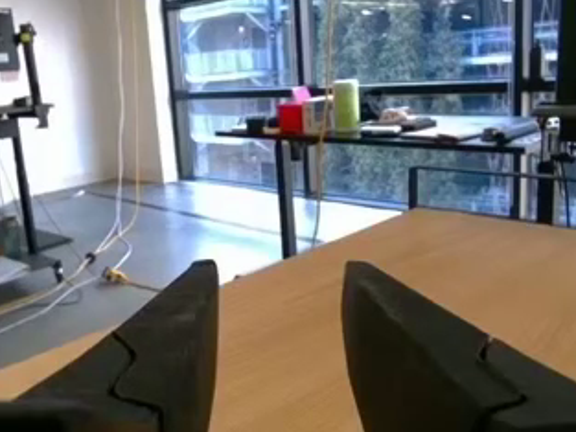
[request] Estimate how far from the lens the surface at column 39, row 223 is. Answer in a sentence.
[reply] From the lens, the surface at column 39, row 223 is about 4.17 meters away.
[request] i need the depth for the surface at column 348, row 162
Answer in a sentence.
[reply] Looking through the camera, the surface at column 348, row 162 is about 4.05 meters away.
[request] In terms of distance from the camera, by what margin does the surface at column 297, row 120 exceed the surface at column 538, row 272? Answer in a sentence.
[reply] The camera's distance to the surface at column 297, row 120 is greater than its distance to the surface at column 538, row 272 by 2.33 meters.
